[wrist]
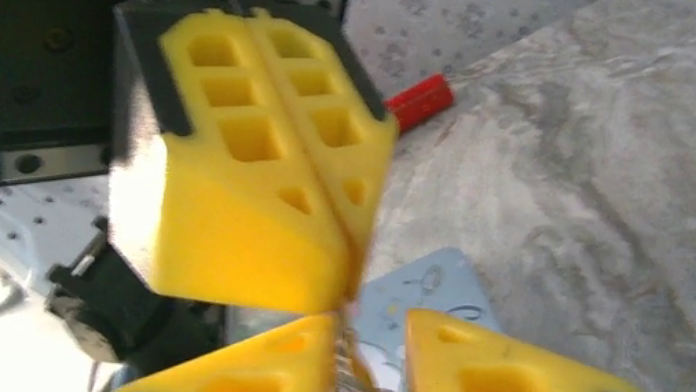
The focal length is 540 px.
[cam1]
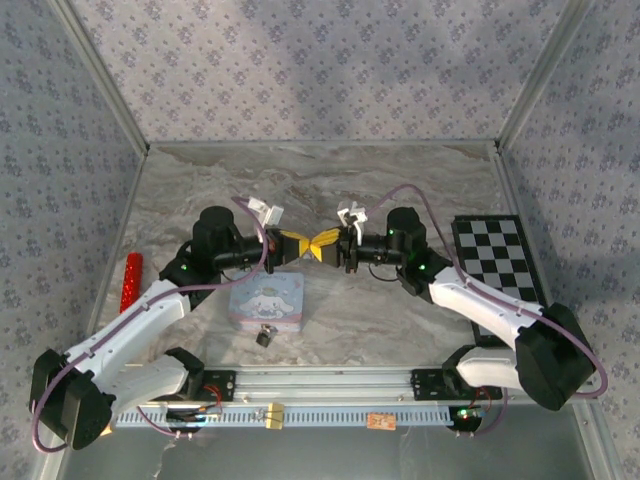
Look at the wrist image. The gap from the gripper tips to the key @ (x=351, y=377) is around 0.4 in.
